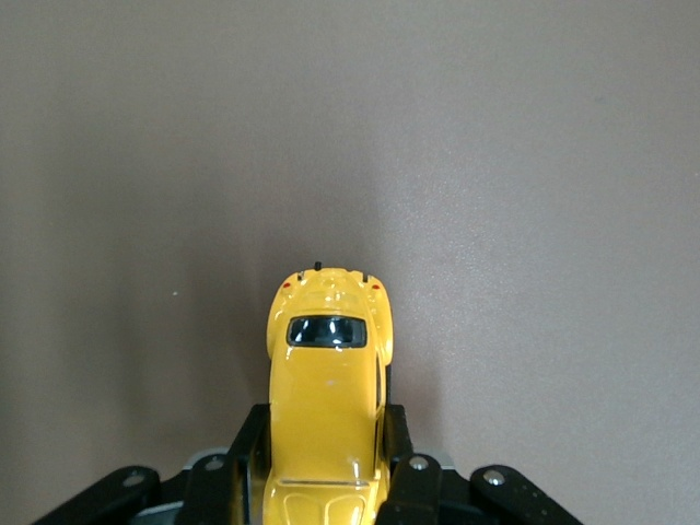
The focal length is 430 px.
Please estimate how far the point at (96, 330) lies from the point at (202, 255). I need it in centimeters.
About 5.2 cm
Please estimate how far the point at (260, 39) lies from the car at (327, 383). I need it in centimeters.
About 13.3 cm
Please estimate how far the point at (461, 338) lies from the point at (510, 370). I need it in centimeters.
About 2.3 cm
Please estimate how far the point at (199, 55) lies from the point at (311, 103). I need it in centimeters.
About 4.8 cm
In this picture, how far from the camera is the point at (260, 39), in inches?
About 6.5 in
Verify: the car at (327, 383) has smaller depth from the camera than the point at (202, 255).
Yes
